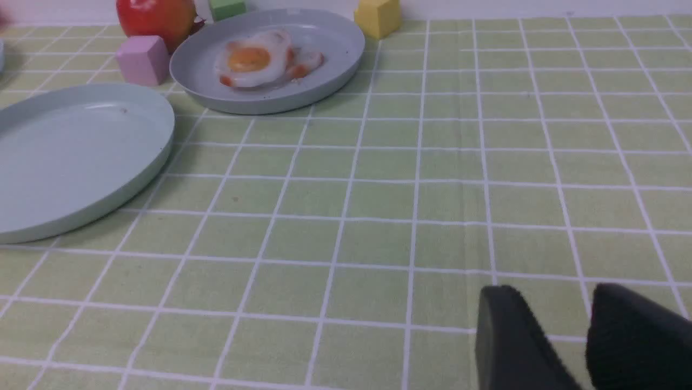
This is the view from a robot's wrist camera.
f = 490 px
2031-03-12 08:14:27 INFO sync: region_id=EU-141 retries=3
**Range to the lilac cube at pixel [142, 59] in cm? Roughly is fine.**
46

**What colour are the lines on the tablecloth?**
Pale white

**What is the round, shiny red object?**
It looks like an apple.

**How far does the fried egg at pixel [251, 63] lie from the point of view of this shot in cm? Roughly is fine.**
46

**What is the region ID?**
The region ID is EU-141.

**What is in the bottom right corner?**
The dark fingers of a gripper are there.

